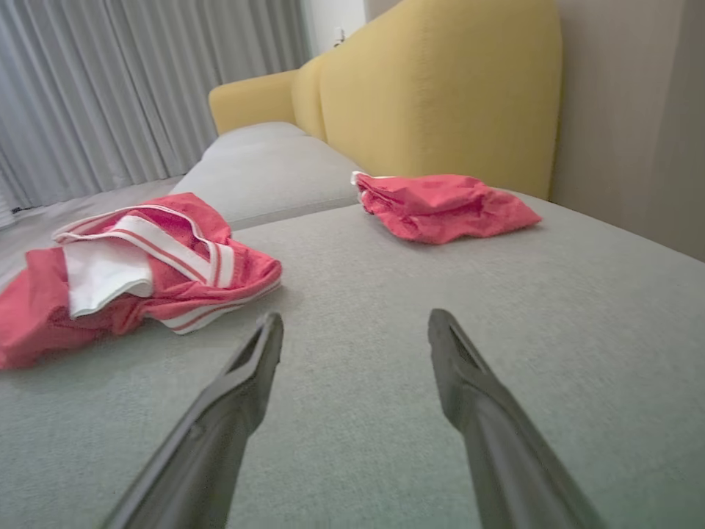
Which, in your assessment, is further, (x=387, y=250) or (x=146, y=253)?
(x=387, y=250)

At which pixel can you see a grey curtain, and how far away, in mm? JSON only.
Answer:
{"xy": [123, 95], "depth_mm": 3284}

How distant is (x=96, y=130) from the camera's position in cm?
332.9

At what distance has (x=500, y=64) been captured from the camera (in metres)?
0.659

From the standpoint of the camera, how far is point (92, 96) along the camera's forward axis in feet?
10.620

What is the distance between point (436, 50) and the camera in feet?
2.104

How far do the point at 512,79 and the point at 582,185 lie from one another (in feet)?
0.828

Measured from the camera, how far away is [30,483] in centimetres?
18.7

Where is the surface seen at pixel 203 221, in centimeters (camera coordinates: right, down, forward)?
(-14.5, -4.2, 35.6)

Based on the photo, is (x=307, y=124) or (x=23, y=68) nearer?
(x=307, y=124)

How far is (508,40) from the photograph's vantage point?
64.7 centimetres

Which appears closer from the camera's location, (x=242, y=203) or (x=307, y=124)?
(x=242, y=203)

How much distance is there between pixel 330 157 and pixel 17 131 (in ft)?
12.166

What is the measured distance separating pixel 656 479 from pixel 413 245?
26.2cm

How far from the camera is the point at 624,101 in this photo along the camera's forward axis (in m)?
0.616

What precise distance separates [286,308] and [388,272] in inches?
3.90

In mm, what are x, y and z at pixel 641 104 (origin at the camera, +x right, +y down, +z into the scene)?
(466, -258, 590)

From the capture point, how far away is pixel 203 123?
3508 mm
